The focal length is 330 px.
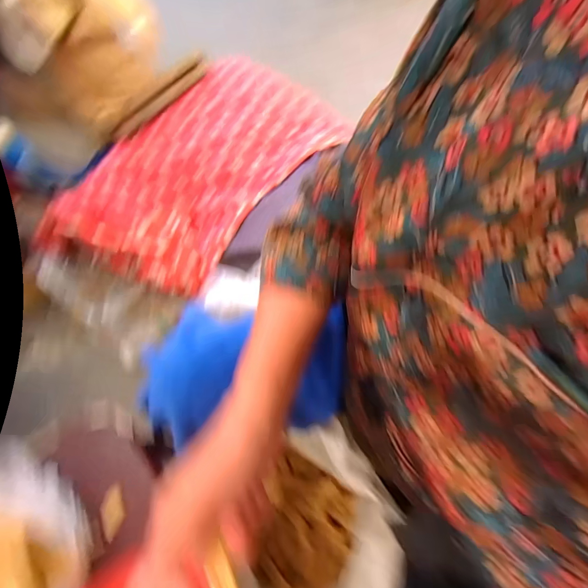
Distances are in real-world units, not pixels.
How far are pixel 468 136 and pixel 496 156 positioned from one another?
1.6 centimetres

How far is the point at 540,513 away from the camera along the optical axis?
157mm

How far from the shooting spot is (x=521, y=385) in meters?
0.147

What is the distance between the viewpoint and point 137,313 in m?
0.822

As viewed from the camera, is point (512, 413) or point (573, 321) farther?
point (512, 413)

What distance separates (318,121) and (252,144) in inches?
8.94

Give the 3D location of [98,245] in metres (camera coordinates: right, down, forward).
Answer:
(-0.428, -0.107, 0.723)

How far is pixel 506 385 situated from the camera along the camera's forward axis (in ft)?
0.497

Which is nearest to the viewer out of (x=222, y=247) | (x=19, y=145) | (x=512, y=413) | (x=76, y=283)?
(x=512, y=413)

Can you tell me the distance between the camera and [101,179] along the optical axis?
0.828m

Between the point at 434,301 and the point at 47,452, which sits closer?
the point at 434,301

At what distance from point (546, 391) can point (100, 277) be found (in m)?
0.896

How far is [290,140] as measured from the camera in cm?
87.7

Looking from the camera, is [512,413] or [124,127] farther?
[124,127]

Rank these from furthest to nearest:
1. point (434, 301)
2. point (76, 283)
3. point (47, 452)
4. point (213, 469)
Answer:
point (76, 283), point (47, 452), point (213, 469), point (434, 301)

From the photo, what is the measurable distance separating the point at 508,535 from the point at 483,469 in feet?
0.098

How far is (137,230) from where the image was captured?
77.2 centimetres

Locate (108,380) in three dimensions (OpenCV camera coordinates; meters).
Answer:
(-0.456, 0.214, 0.813)

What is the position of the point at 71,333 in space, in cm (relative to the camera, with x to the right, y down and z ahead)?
(-56.8, 10.1, 84.3)

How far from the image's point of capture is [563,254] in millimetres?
130

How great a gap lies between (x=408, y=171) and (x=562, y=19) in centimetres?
7.7

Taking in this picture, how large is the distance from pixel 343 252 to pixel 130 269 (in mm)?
640

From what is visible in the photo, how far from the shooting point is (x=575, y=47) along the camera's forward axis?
0.402ft
